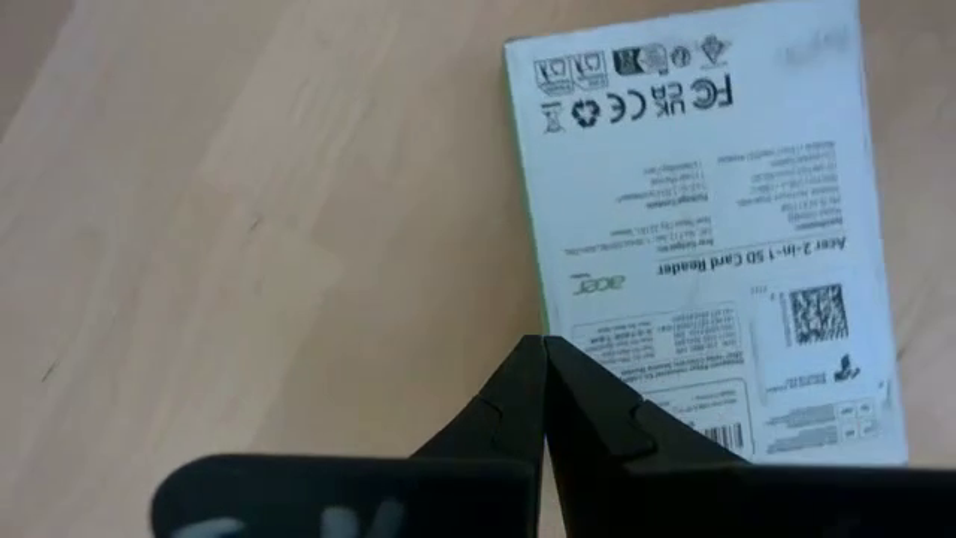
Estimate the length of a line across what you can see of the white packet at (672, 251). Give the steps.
Physical size ≈ 7.9 cm
Endpoints: (537, 266), (882, 228)
Size in the image = √((882 - 537)² + (266 - 228)²) = 347 px
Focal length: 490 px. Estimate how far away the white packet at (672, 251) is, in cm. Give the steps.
Depth = focal length · physical size / size in the image = 490 · 7.9 / 347 = 11.2 cm
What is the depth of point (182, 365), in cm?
12.2
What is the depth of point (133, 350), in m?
0.122
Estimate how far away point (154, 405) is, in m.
0.122
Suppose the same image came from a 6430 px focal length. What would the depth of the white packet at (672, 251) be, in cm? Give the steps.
Depth = focal length · physical size / size in the image = 6430 · 7.9 / 347 = 146.4 cm
